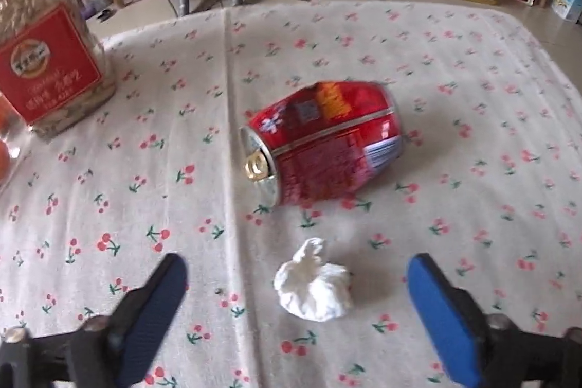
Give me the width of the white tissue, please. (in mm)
34 mm
